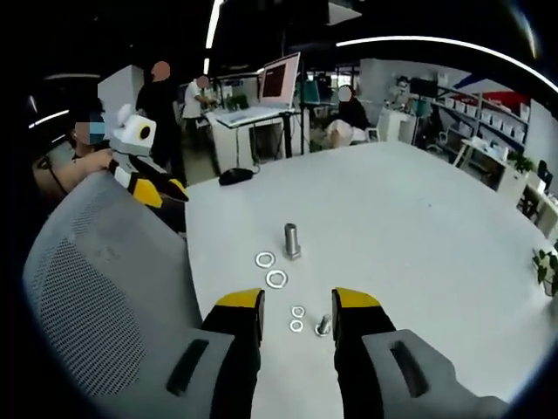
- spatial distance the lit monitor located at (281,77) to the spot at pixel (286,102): 18cm
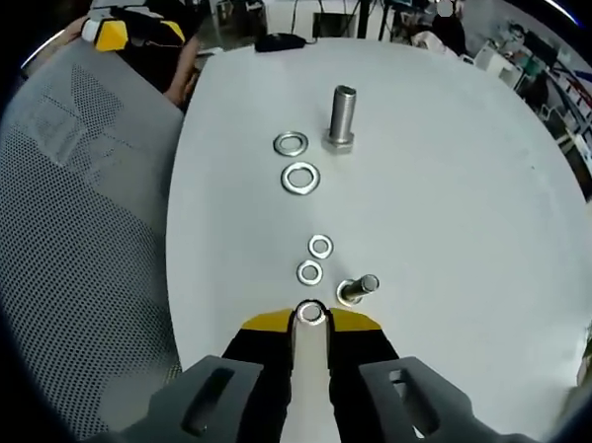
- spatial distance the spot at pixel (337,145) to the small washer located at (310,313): 15cm
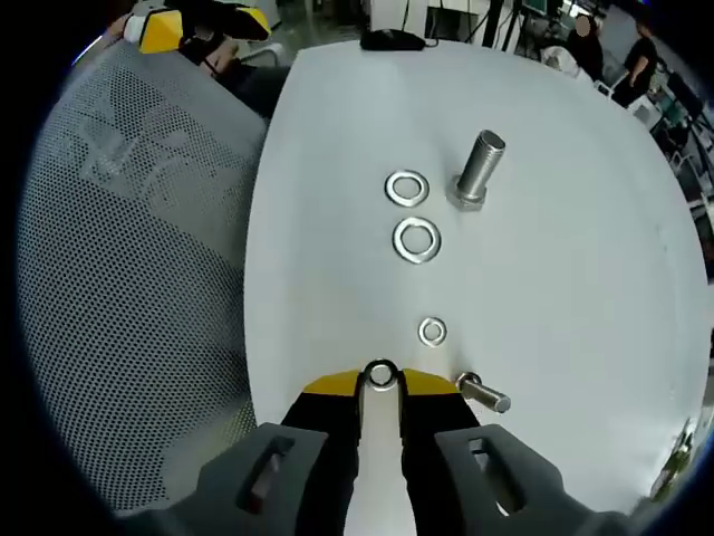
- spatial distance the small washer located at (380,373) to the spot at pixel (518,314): 11cm
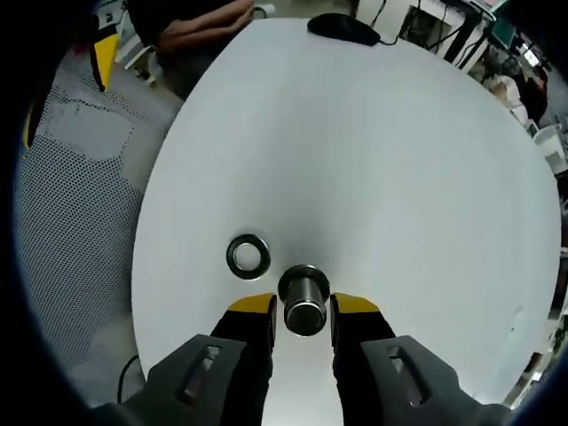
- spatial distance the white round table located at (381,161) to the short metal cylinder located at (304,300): 13cm
